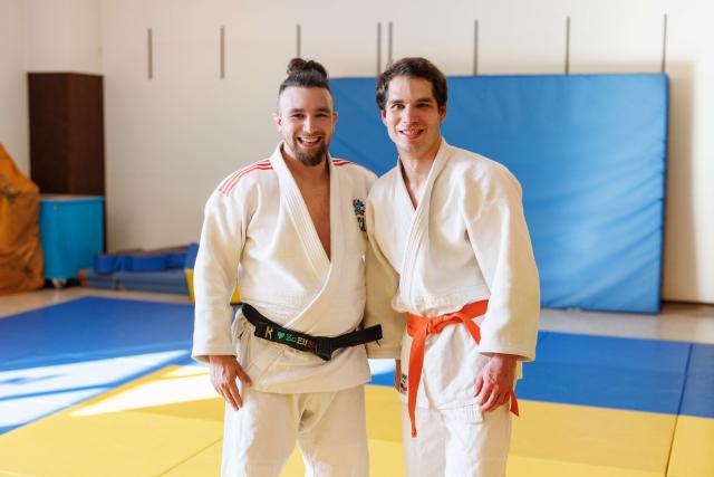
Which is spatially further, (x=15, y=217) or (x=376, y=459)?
(x=15, y=217)

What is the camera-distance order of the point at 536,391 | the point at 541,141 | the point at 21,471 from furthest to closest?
the point at 541,141 > the point at 536,391 > the point at 21,471

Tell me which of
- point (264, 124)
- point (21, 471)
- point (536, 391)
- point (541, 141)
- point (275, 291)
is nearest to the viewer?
point (275, 291)

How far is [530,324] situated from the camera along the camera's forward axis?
7.72ft

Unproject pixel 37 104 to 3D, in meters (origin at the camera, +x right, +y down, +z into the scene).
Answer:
(-3.35, -1.40, 9.22)

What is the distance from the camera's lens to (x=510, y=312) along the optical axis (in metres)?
2.30

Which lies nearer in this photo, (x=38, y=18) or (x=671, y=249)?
(x=671, y=249)

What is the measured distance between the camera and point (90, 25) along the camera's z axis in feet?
30.7

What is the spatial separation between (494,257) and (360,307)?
1.53ft

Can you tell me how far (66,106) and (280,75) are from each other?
7.43ft

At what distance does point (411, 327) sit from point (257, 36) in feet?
22.5

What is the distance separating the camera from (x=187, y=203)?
9.28m

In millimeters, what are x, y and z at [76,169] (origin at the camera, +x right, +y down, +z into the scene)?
(-2952, -728, 9242)

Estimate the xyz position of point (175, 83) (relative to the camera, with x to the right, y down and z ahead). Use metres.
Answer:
(-1.90, -1.63, 9.22)

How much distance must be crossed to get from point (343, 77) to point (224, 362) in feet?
19.5

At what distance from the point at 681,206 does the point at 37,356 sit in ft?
17.4

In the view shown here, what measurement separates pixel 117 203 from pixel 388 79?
25.2 feet

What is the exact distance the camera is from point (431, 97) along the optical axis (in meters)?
2.41

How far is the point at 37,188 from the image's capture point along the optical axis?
8422 mm

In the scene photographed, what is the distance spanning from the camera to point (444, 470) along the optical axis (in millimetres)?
2480

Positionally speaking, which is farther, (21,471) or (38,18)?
(38,18)

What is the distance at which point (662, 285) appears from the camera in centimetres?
768

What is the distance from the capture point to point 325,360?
2.57m
